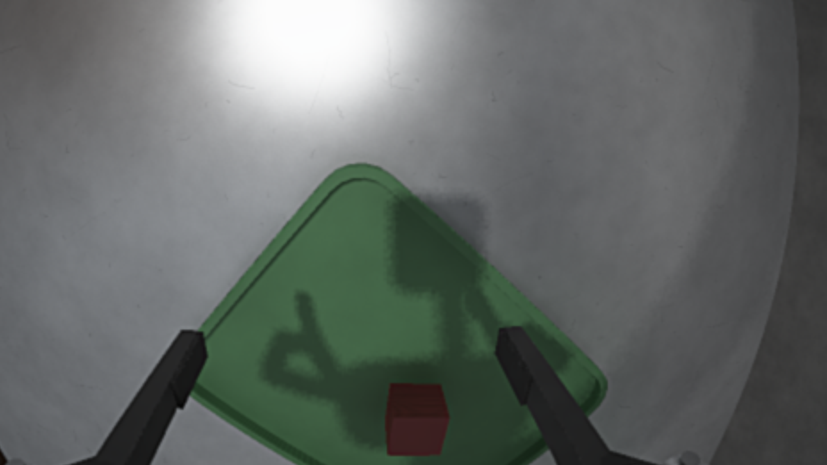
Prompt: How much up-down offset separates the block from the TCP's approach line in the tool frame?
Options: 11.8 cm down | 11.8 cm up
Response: 11.8 cm down

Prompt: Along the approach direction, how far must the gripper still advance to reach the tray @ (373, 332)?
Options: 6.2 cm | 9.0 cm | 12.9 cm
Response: 12.9 cm

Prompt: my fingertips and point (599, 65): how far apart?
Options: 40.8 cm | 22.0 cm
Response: 22.0 cm

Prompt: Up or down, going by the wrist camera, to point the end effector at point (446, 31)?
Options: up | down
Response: up

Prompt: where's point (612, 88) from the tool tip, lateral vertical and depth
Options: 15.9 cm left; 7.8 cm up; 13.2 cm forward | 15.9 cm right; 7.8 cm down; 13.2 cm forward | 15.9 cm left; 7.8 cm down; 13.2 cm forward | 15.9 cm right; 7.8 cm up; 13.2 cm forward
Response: 15.9 cm right; 7.8 cm up; 13.2 cm forward

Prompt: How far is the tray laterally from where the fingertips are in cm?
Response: 1.4 cm right

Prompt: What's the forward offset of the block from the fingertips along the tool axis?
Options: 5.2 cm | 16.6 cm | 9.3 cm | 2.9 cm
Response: 9.3 cm

